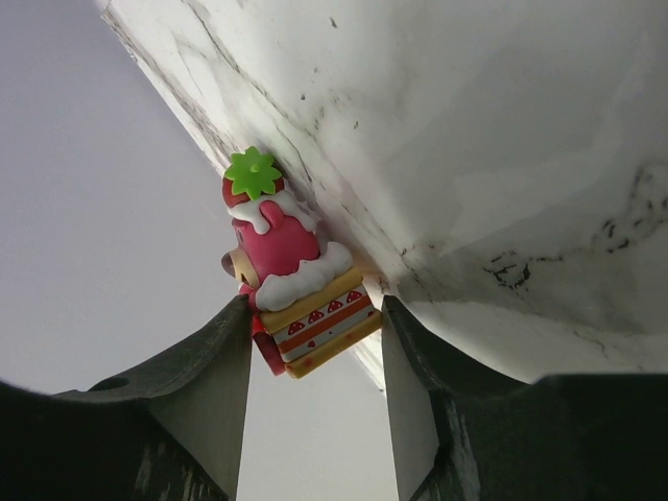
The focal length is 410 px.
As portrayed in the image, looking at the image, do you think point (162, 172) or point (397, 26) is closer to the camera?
point (397, 26)

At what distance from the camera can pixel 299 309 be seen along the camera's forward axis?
0.426ft

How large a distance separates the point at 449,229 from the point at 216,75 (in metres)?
0.092

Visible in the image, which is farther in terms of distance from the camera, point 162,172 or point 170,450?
point 162,172

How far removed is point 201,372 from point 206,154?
170 mm

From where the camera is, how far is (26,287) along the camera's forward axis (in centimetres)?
20.1

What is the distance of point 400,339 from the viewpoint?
0.332 feet

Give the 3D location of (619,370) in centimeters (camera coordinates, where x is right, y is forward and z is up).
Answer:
(5.5, 7.9, -2.3)

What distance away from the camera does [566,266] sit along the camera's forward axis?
0.230ft

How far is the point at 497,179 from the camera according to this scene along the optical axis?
0.066m

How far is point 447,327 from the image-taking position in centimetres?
13.6

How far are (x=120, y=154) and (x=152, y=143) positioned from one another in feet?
0.055

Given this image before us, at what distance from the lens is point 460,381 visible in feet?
0.240

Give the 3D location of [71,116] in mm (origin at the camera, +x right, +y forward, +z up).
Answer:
(-125, 191, 64)

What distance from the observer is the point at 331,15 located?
0.069 metres

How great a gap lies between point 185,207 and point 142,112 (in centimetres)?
5.3

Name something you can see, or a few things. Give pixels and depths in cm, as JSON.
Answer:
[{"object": "marble table", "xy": [501, 157], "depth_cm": 6.2}]

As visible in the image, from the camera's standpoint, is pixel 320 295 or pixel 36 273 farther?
pixel 36 273
